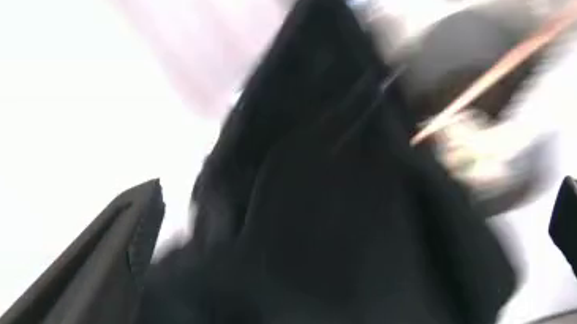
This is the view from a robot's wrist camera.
The real-world distance between point 27,101 and point 10,128 is approximately 0.08 meters.
The real-world distance between point 65,166 and point 120,22 is approximately 0.40 meters.
The real-world distance between point 73,67 and point 541,271 is approximately 1.20 meters.
The camera sees point 27,101 at a depth of 1.26 meters.
The camera is separated from point 65,166 by 1.39 meters.
Between point 120,22 and point 541,271, the greater distance from the camera belongs to point 120,22.
Given point 10,128 and point 535,318, the farther one from the lens is point 10,128.
